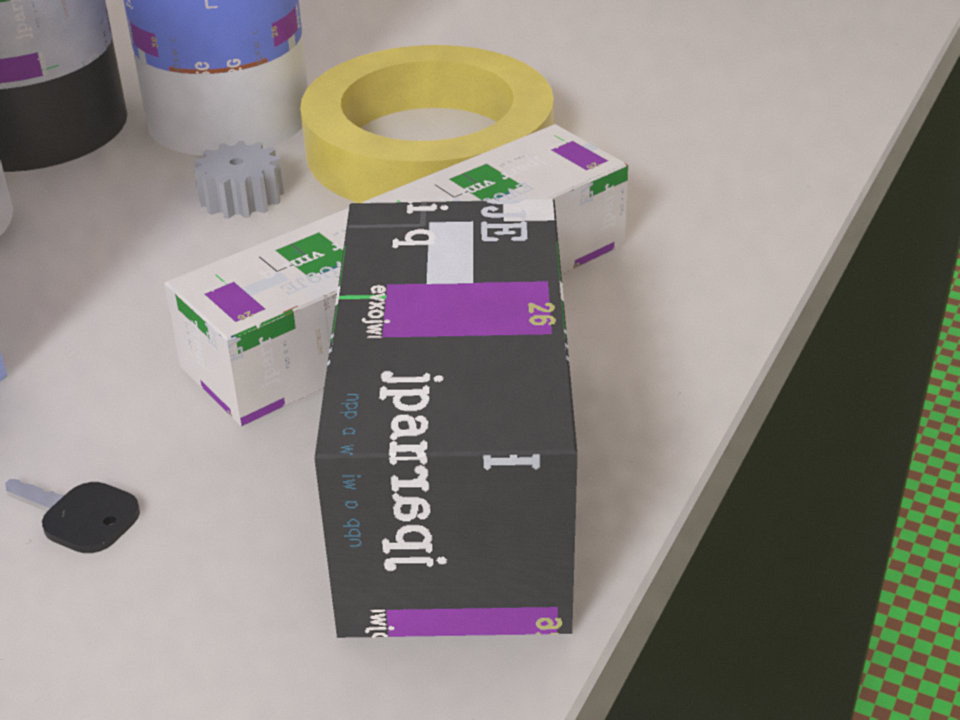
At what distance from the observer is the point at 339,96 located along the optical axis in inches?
23.90

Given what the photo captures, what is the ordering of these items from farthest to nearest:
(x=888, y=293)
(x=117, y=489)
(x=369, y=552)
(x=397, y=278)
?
1. (x=888, y=293)
2. (x=117, y=489)
3. (x=397, y=278)
4. (x=369, y=552)

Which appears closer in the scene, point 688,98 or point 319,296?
point 319,296

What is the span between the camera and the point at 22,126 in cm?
59.6

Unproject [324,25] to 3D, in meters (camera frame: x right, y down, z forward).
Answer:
(-0.082, -0.176, 0.725)

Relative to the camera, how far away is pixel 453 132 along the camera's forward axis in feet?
2.063

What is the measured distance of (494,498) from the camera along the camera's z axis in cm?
35.8

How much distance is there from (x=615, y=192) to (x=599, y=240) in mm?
20

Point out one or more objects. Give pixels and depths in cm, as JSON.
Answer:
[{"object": "key", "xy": [81, 513], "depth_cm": 43.0}]

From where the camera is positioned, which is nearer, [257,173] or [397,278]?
[397,278]

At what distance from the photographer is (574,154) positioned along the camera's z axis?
1.751ft

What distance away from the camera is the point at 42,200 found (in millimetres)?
588

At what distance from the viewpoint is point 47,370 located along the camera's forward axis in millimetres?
494

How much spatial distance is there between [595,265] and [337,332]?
0.175 meters

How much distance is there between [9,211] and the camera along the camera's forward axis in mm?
563

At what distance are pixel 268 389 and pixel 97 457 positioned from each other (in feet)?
0.198

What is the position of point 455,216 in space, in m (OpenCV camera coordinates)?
(-0.008, -0.046, 0.439)

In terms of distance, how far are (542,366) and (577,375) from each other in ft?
0.362
